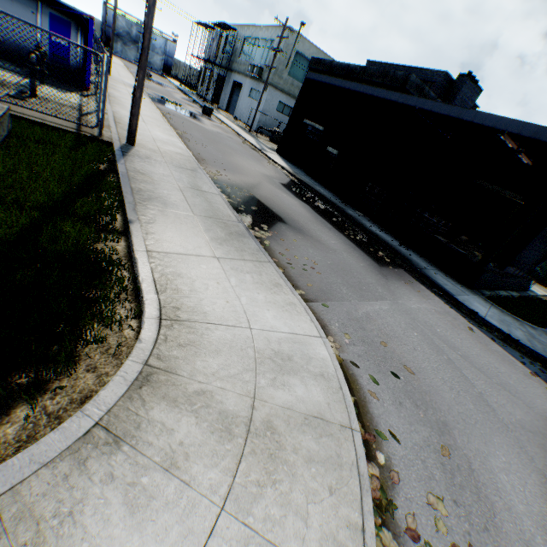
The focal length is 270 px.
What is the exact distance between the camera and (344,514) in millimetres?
2656

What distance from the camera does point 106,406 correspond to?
2.59 meters

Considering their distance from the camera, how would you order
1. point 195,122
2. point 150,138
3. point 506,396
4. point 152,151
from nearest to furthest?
point 506,396 < point 152,151 < point 150,138 < point 195,122

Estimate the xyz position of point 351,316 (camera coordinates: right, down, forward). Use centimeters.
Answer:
(179, 99, 627)

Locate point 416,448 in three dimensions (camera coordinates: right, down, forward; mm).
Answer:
(2056, 2510, 3928)

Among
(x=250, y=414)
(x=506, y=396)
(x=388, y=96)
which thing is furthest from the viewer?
(x=388, y=96)

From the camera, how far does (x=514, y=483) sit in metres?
4.14

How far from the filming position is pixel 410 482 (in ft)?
11.3

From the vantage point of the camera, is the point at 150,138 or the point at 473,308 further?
the point at 150,138

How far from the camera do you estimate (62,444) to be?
7.33 feet

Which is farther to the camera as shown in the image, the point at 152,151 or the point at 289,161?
the point at 289,161

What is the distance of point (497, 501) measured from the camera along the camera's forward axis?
147 inches

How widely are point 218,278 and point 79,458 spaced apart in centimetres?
320

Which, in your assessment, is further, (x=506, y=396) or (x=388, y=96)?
(x=388, y=96)

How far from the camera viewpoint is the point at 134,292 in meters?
4.16

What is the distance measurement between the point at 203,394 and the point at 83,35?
17502mm

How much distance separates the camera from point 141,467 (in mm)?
2322

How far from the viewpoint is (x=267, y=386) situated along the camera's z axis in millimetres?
3508

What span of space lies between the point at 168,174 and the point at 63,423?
25.0 ft

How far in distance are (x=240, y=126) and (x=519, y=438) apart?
32.6 meters

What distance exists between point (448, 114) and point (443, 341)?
32.8 feet

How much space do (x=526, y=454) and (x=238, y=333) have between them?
216 inches

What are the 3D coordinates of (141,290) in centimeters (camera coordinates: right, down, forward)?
(-194, 25, 403)
